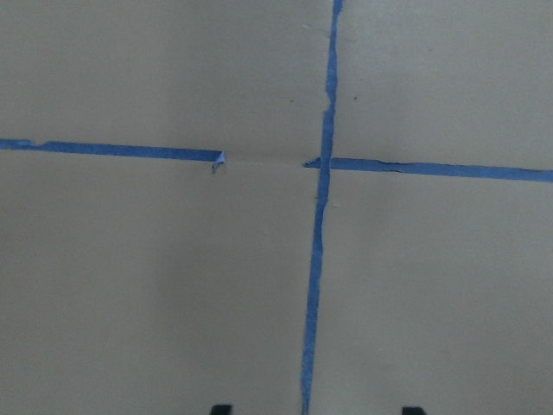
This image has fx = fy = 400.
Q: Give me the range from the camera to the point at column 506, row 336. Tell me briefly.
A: Close to 33.3 centimeters.
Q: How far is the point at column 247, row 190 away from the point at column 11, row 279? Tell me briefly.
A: I get 23.6 centimeters.
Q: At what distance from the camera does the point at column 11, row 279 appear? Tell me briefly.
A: Looks like 37.0 centimeters.
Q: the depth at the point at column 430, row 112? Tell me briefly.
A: Estimated at 33.8 centimeters.
